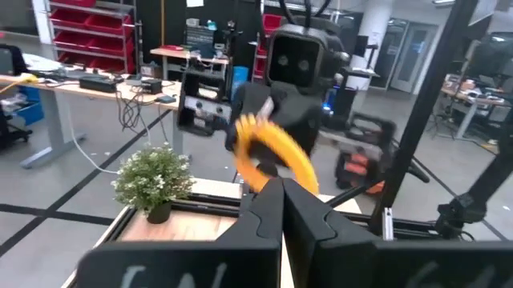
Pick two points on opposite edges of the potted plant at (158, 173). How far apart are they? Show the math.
Real size ≈ 16.8 cm
Endpoints: (136, 207), (173, 151)
Size in the image = √((173 − 136)² + (207 − 151)²) = 67 px
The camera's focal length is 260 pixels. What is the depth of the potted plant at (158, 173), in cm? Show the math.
Depth = focal length × real size ÷ size in the image = 260 × 16.8 ÷ 67 = 65.2 cm
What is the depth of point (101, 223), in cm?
181.5
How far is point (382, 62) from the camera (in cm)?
507.2
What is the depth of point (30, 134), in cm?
273.1
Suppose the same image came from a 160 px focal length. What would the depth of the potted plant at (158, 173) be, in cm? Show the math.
Depth = focal length × real size ÷ size in the image = 160 × 16.8 ÷ 67 = 40.1 cm
